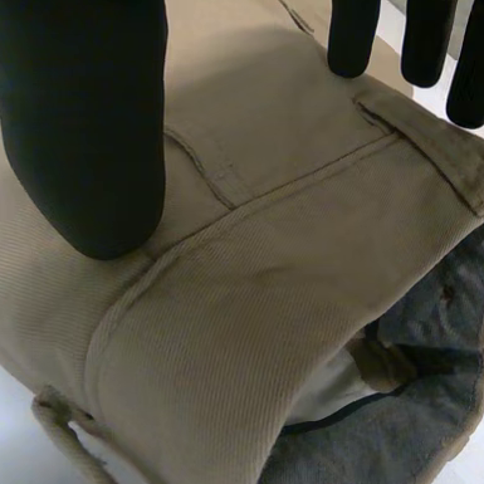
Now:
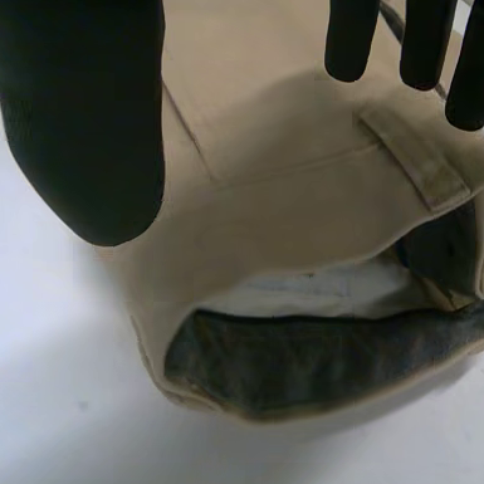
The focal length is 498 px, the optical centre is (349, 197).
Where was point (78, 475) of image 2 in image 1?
out of view
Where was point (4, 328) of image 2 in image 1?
out of view
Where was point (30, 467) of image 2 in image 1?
out of view
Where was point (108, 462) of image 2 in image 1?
out of view
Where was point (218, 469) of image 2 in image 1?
out of view
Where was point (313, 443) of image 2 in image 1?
out of view
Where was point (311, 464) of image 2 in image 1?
out of view
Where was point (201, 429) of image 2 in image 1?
out of view
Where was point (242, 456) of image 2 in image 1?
out of view
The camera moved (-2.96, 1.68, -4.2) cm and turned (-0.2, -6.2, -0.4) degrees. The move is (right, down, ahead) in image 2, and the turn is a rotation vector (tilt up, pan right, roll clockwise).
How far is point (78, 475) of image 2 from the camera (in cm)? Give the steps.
Match in image 1: out of view, so can't triangulate
Depth ≈ 14.3 cm
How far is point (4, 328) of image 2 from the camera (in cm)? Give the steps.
Match in image 1: out of view, so can't triangulate
Depth ≈ 15.9 cm
